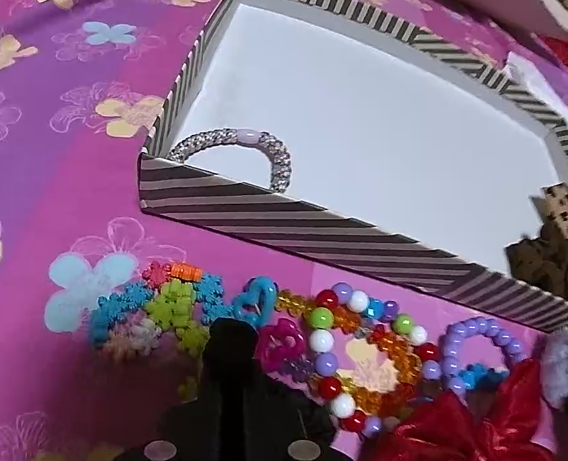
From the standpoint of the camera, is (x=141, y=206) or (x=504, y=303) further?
(x=504, y=303)

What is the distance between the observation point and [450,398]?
0.128m

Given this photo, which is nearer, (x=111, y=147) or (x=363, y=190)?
(x=111, y=147)

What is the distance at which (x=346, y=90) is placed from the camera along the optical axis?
266 mm

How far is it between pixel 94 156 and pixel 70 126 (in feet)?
0.088

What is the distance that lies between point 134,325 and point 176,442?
0.234ft

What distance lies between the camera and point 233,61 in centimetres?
24.6

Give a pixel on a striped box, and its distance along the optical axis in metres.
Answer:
(286, 225), 0.164 metres

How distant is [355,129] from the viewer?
9.64 inches

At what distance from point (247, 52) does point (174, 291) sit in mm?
182

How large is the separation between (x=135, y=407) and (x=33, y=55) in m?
0.223

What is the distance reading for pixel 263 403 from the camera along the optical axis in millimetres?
93

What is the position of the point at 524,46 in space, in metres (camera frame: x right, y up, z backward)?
(0.393, 0.302, -0.518)

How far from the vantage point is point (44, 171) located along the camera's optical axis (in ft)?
0.546

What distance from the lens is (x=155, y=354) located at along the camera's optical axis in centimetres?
14.1

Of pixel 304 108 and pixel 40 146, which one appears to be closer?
pixel 40 146

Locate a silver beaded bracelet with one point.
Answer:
(233, 137)

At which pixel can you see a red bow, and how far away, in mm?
(483,444), 133 mm

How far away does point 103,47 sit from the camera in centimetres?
22.6

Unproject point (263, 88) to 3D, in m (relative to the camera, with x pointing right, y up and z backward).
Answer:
(-0.011, 0.088, -0.239)
